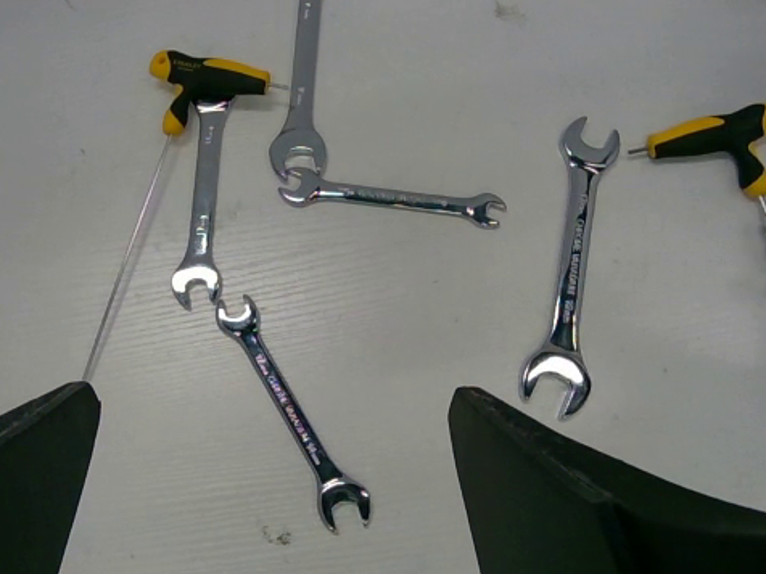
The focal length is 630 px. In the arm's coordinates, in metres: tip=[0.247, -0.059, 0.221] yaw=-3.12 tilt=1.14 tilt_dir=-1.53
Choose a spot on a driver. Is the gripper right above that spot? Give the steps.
Driver: at (208, 76)
Going straight down, the gripper lands at: (299, 451)
Gap right in the picture ≈ -0.056 m
Gap up in the picture ≈ 0.223 m
Picture right, in the arm's axes = (cos(yaw), sin(yaw)) = (cos(-3.12), sin(-3.12)) = (-1.000, -0.022)
Picture up, in the arm's axes = (-sin(yaw), cos(yaw)) = (0.022, -1.000)
Move = gap right · picture right + gap up · picture up = -0.056 · (-1.000, -0.022) + 0.223 · (0.022, -1.000) = (0.061, -0.222) m
Goal = tip + move = (0.247, -0.059) + (0.061, -0.222) = (0.308, -0.281) m
Distance to move = √(0.061² + (-0.222)²) = 0.230 m
Lined up (within 0.02 m)? 0.230 ≥ 0.02, so no
